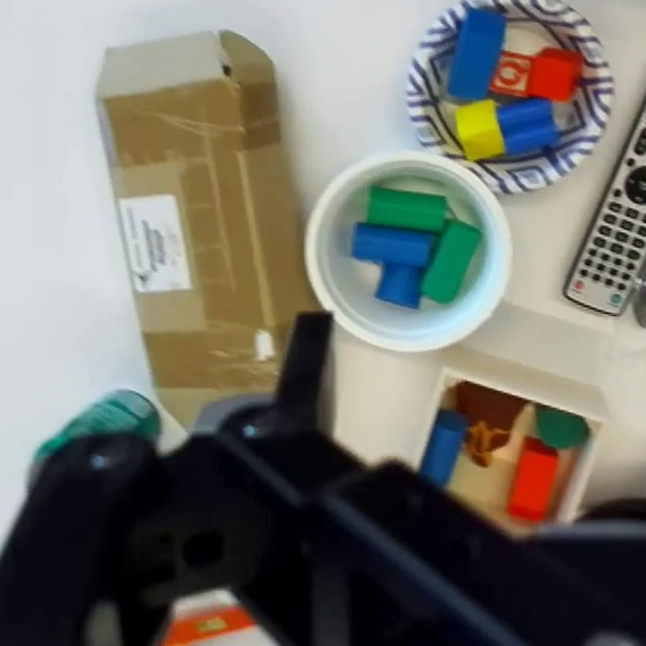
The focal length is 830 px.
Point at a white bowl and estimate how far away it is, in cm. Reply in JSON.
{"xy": [407, 330], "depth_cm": 65.0}
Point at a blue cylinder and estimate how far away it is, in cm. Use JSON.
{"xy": [387, 245], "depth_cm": 65.5}
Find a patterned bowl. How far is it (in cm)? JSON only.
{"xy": [544, 21], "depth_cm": 62.9}
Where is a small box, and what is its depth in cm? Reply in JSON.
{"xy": [478, 483], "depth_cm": 71.9}
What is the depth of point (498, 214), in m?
0.61
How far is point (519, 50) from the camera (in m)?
0.63
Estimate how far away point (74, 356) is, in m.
0.74
